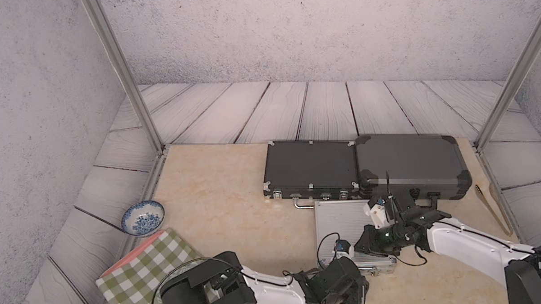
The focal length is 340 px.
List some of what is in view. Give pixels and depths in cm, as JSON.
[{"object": "large dark grey poker case", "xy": [401, 163], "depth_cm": 109.3}, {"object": "medium black poker case", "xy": [304, 172], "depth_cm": 107.8}]
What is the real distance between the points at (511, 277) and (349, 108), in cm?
79.1
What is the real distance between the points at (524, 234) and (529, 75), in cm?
48.1
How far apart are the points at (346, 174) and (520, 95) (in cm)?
59.0
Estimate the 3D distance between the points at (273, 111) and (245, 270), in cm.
72.3
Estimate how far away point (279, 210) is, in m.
1.05
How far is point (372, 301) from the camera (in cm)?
86.7
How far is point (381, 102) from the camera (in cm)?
114.0
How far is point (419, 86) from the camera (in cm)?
109.4
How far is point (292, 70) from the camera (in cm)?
105.4
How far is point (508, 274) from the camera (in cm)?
47.7
